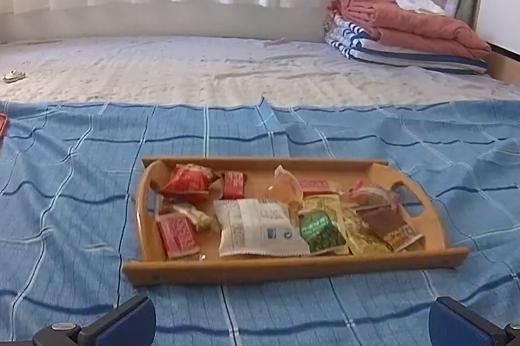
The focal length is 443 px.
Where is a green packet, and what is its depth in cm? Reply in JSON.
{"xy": [318, 230], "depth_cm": 48.1}
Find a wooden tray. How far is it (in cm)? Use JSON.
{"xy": [298, 267], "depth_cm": 43.8}
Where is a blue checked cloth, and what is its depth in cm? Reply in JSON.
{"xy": [3, 235], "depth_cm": 43.0}
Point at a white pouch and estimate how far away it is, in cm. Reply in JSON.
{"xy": [258, 228], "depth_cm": 46.2}
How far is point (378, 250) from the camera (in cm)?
49.4
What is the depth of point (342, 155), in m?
0.733
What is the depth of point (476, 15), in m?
1.664
